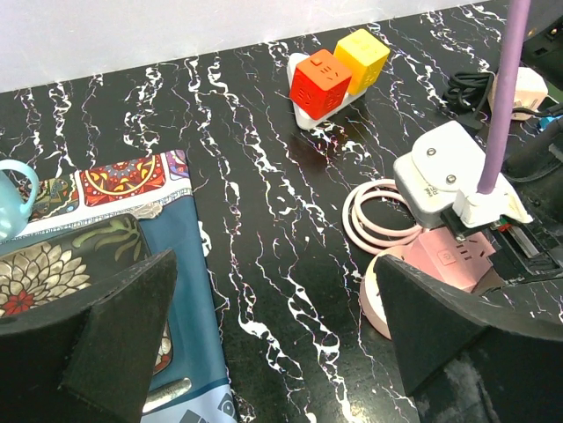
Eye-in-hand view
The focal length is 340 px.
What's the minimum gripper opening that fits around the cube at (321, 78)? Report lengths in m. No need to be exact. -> 0.08
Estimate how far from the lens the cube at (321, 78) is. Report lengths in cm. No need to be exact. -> 45
